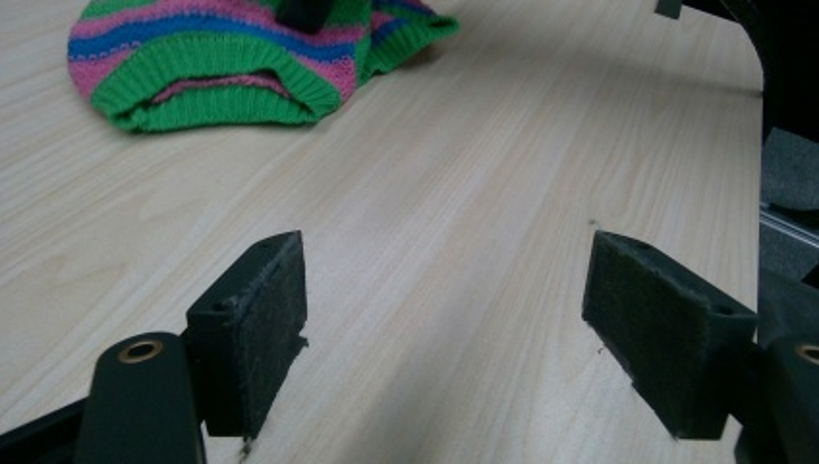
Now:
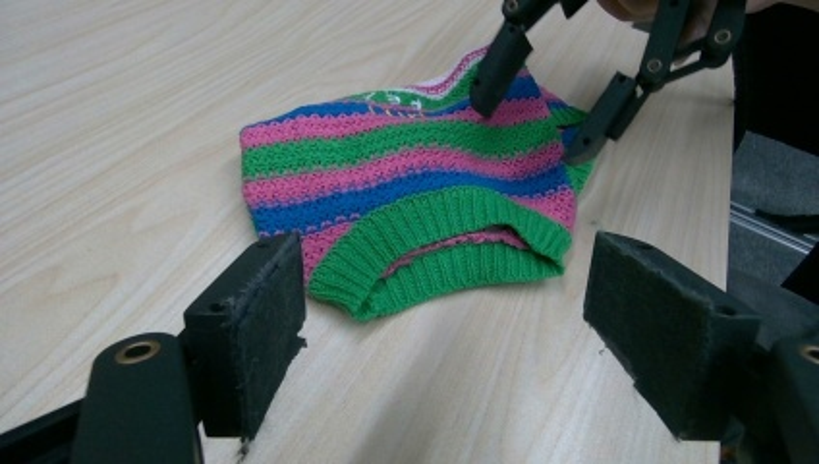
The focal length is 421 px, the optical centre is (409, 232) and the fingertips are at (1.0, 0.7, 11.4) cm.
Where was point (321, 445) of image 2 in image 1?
[337, 445]
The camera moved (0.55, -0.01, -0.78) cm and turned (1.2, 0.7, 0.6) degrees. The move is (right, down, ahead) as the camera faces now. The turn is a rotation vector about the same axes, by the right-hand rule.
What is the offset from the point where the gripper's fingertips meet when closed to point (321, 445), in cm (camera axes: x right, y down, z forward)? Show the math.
In image 1: (337, 445)
Lens distortion: small
With the camera's turn undone = (337, 445) rotated by (-1.2, -0.7, -0.6) degrees = (333, 457)
Shift in x = 333 − 321 = 12 px
Pixels from centre = 333 − 409 = -76 px
Depth = (focal length × move right − pixels from centre × move ahead) ÷ shift = (421 × 0.55 − (-76) × (-0.78)) ÷ 12 = (231.55 − 59.28) ÷ 12 = 172.27 ÷ 12 = 14.4 cm
Right of the camera = (x − centre x) × depth ÷ focal length = (321 − 409) × 14.4 ÷ 421 = -3.0 cm
Down from the camera = (y − centre y) × depth ÷ focal length = (445 − 232) × 14.4 ÷ 421 = 7.3 cm
Offset = (right, down, depth) − fingertips = (-3.0, 7.3, 14.4) − (1.0, 0.7, 11.4) = (-4.0, 6.6, 3.0) cm
Would closing now pinch that exact spot? no
